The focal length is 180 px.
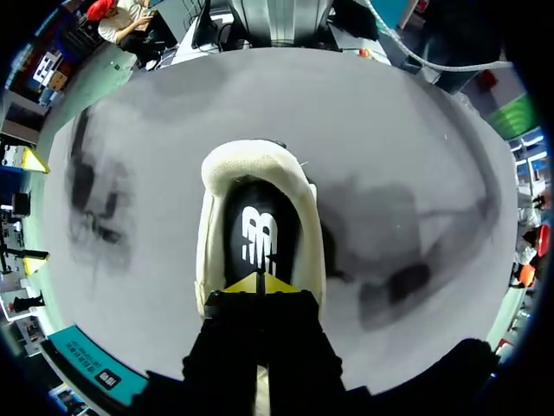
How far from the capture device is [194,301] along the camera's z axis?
0.186m

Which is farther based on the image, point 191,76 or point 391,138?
point 191,76

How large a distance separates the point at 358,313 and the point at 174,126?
328mm

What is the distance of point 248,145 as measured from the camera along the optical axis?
71 mm

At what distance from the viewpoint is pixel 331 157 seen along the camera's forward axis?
18.4 centimetres

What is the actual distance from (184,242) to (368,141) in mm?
241

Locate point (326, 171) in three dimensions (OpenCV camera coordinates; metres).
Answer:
(0.060, -0.038, 0.184)

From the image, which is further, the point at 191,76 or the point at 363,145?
the point at 191,76

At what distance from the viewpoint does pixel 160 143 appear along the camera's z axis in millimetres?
199

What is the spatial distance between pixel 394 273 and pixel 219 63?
36.8 cm

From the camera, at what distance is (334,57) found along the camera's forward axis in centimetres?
19.1

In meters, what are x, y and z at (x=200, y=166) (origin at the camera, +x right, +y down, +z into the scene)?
(-0.078, -0.046, 0.193)

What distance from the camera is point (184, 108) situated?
0.200 metres

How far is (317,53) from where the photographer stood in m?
0.193

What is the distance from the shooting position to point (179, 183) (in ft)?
0.636

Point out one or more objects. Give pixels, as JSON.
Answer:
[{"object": "black insole", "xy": [257, 235]}]

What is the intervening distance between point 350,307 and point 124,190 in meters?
0.332
